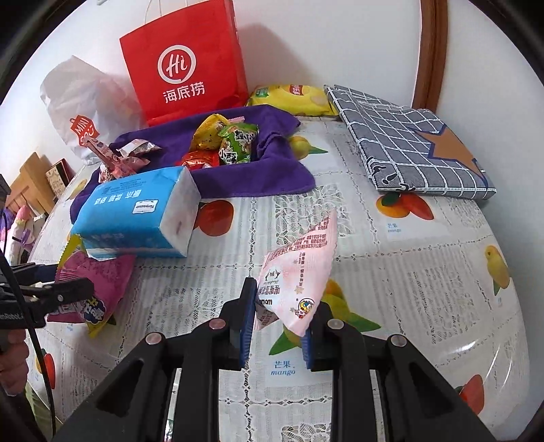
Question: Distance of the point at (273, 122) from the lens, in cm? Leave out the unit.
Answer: 29.6

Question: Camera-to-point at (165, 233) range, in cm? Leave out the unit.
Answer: 16.0

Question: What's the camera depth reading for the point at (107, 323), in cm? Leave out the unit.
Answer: 14.9

